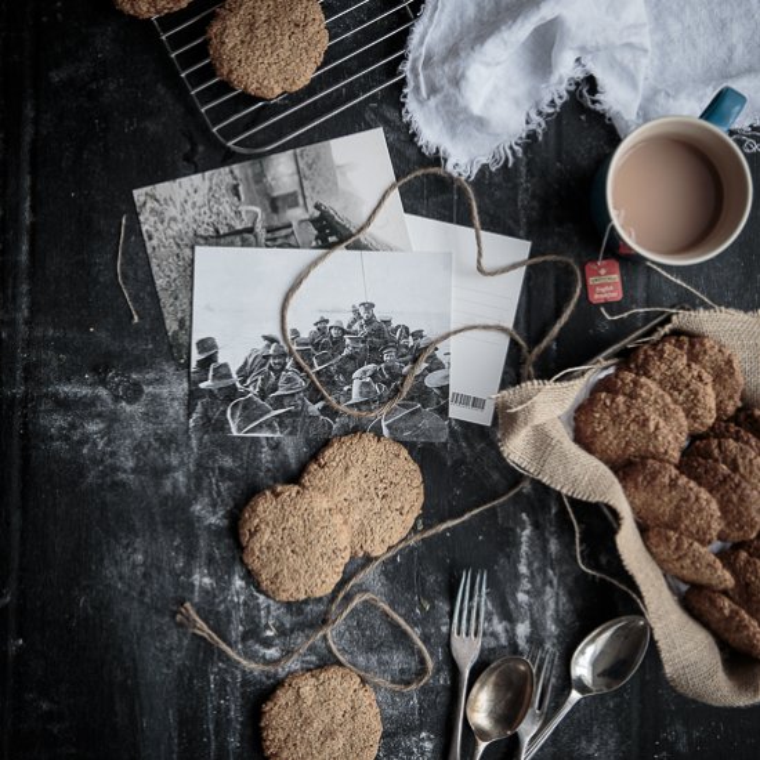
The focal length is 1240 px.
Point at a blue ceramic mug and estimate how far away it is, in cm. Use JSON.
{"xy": [720, 176], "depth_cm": 68.1}
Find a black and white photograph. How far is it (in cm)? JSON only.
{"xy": [267, 212], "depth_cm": 70.6}
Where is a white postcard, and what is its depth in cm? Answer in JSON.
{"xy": [476, 308], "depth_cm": 71.4}
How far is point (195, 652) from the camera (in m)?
0.694
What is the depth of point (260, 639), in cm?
69.8
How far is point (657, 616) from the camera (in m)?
0.674
